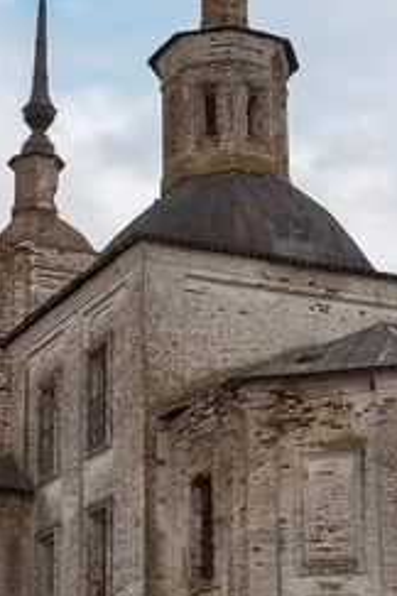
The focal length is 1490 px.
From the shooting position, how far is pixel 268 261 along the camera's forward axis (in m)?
23.2

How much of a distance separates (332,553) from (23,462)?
828 centimetres

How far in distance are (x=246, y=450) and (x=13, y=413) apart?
26.6ft

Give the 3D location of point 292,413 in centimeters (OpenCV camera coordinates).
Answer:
(126, 154, 1992)

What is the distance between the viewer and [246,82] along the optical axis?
87.3 ft

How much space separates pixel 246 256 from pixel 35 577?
6.54m

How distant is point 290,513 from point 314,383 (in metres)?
1.78

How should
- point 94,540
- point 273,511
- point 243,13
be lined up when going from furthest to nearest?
point 243,13, point 94,540, point 273,511

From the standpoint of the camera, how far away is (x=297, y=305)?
2344 cm

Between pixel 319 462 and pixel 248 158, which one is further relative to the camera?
pixel 248 158

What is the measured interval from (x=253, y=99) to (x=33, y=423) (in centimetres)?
693

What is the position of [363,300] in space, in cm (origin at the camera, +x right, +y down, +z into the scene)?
(264, 4, 2392)

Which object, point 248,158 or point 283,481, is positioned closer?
point 283,481

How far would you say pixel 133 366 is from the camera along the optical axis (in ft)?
72.9

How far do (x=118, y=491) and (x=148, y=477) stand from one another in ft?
2.99

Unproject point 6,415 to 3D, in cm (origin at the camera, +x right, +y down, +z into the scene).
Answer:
(-386, 235, 2972)

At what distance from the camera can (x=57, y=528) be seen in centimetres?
2415

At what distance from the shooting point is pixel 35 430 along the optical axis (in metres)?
25.7

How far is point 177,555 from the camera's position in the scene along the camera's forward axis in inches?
830

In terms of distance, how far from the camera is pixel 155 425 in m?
21.6

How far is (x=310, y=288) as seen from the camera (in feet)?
77.4

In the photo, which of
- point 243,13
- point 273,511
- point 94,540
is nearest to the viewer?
point 273,511

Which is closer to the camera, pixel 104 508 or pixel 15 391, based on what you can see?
pixel 104 508
